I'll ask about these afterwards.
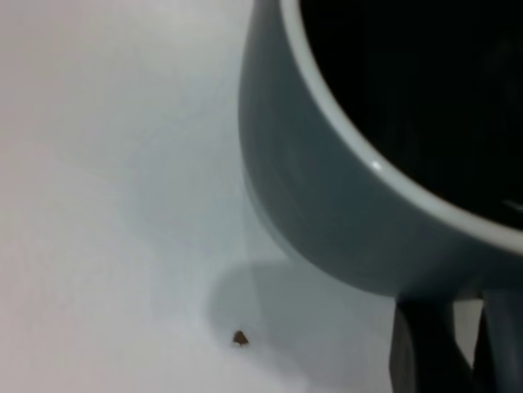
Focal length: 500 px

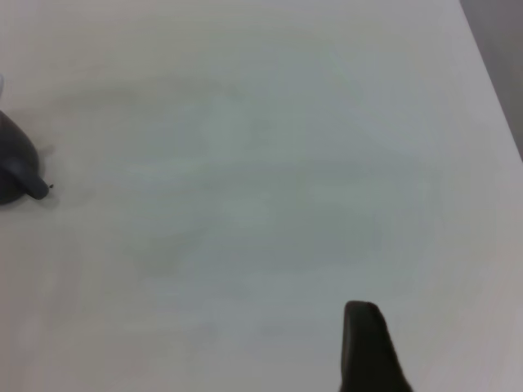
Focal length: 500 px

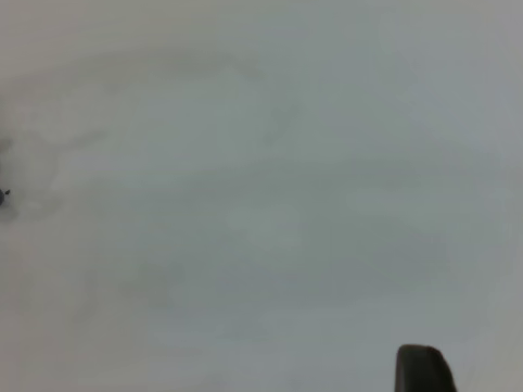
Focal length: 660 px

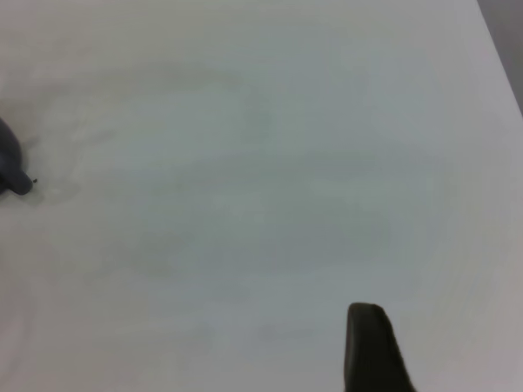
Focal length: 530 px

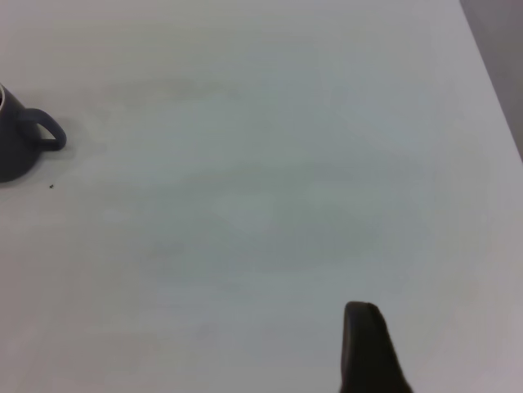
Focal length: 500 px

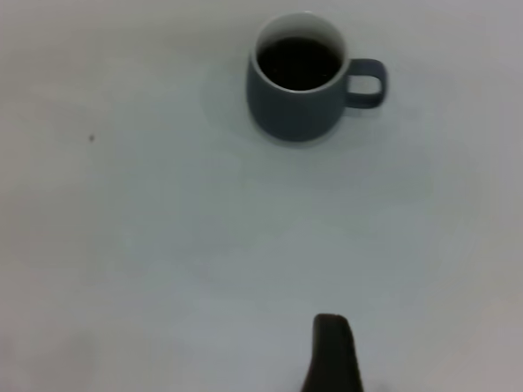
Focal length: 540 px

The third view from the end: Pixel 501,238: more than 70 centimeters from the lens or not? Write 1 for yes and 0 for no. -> 0
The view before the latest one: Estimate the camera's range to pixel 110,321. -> About 47.6 centimeters from the camera.
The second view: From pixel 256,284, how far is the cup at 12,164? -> About 28.9 centimeters, straight-line.
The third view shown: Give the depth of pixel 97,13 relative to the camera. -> Pixel 97,13 sits about 65.6 centimeters away.
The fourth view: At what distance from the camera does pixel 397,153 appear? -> That's 56.2 centimeters.
